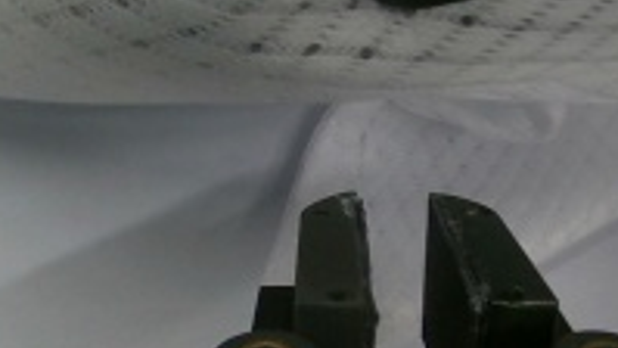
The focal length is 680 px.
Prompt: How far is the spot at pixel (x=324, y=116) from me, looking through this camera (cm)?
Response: 14.5 cm.

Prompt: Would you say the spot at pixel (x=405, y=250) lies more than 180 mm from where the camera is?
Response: Nope.

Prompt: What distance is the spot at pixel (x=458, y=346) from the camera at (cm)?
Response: 7.8 cm.

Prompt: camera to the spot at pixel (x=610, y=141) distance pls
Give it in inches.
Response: 6.3 in.

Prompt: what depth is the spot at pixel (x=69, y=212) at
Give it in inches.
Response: 4.8 in.

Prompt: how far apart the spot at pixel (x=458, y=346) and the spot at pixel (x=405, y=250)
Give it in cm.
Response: 5.1 cm.

